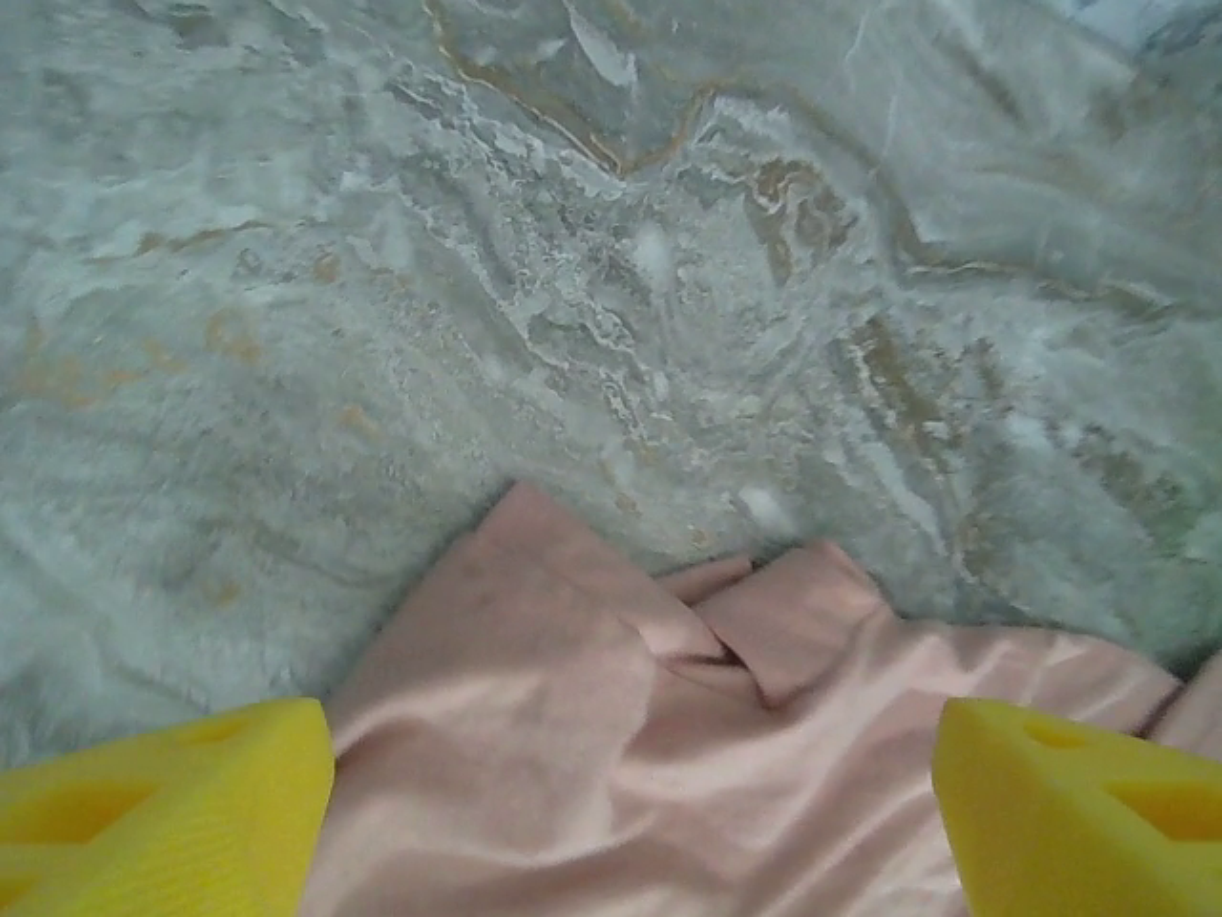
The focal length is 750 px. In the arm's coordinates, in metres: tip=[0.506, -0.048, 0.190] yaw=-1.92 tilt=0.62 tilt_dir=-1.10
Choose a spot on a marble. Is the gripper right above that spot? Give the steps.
Marble: pixel (854, 272)
Going straight down, the gripper lands at: (409, 565)
Error right in the image: about 0.179 m
Error up in the image: about 0.110 m
Image right, in the arm's axes = (cos(yaw), sin(yaw)) = (cos(-1.92), sin(-1.92)) = (-0.342, -0.940)
Image up, in the arm's axes = (-sin(yaw), cos(yaw)) = (0.940, -0.342)
Move = error right * image right + error up * image up = 0.179 * (-0.342, -0.940) + 0.110 * (0.940, -0.342) = (0.042, -0.206) m
New position = tip + move = (0.506, -0.048) + (0.042, -0.206) = (0.548, -0.254) m
Distance to move = sqrt(0.042^2 + (-0.206)^2) = 0.210 m
Lined up (within 0.02 m)? 0.210 >= 0.02, so no
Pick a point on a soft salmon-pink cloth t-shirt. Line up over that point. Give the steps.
Soft salmon-pink cloth t-shirt: pixel (575, 734)
Going straight down, the gripper lands at: (409, 565)
Error right in the image: about 0.044 m
Error up in the image: about -0.051 m
Image right, in the arm's axes = (cos(yaw), sin(yaw)) = (cos(-1.92), sin(-1.92)) = (-0.342, -0.940)
Image up, in the arm's axes = (-sin(yaw), cos(yaw)) = (0.940, -0.342)
Move = error right * image right + error up * image up = 0.044 * (-0.342, -0.940) + (-0.051) * (0.940, -0.342) = (-0.063, -0.024) m
New position = tip + move = (0.506, -0.048) + (-0.063, -0.024) = (0.443, -0.072) m
Distance to move = sqrt((-0.063)^2 + (-0.024)^2) = 0.067 m
Lined up already (within 0.02 m)? 0.067 >= 0.02, so no
